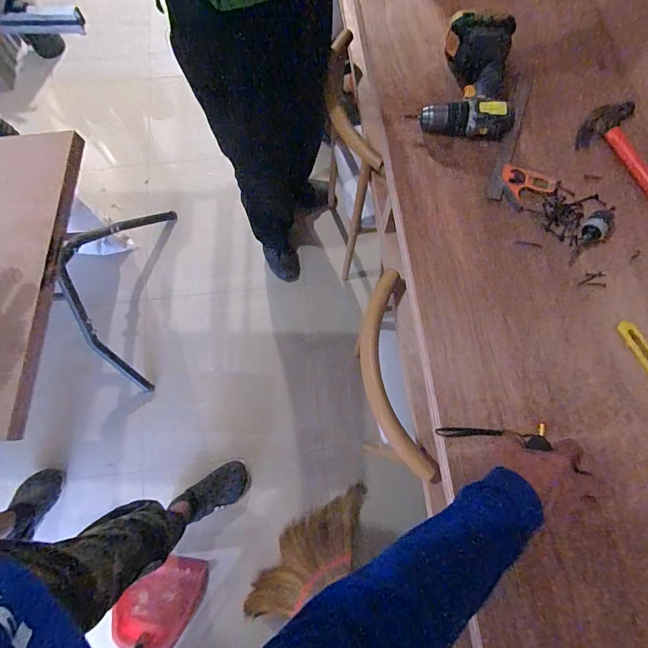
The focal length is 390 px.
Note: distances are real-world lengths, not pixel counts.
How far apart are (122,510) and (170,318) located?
784 millimetres

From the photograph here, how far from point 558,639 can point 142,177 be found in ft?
6.014

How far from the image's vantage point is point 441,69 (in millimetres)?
724

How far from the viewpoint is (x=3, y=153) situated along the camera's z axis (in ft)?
1.504

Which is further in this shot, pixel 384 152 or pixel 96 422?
pixel 96 422

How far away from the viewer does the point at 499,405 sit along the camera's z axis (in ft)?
1.989

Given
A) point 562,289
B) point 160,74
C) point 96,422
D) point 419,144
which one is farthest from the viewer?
point 160,74

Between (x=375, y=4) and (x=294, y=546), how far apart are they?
1.500m

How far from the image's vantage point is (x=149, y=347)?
1.444 metres

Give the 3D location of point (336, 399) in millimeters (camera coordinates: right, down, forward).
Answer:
(49, 278, 1456)

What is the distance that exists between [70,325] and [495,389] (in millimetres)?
1323

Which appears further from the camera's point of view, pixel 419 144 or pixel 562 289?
pixel 419 144

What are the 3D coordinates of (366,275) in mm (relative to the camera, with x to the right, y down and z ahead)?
(164, -187, 1498)

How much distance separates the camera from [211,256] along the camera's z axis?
4.964ft

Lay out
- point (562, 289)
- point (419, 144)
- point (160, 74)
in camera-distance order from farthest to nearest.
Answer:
point (160, 74) > point (419, 144) > point (562, 289)

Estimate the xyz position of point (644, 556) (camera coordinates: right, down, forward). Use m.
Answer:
(0.436, 0.316, 0.533)

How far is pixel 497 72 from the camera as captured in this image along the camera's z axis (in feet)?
2.240

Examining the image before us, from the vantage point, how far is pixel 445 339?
0.659m

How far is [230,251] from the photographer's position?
1.508 m

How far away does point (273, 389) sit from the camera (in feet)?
4.881

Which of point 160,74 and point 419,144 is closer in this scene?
point 419,144

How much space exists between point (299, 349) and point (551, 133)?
105.8cm

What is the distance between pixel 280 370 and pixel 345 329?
0.966 feet
